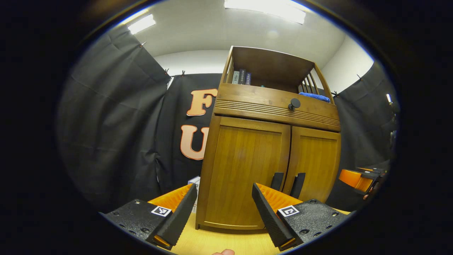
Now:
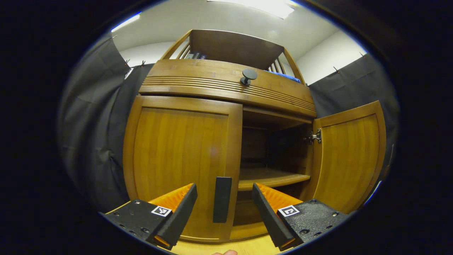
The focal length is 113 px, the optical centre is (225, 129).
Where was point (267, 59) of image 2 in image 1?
[301, 74]
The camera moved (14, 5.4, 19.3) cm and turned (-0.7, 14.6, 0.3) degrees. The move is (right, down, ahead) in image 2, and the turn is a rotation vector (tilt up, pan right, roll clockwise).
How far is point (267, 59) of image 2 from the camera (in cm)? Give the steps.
Same point in image 1: (301, 74)
Lens distortion: too large to triangulate
Depth by eye ≈ 62.2 cm
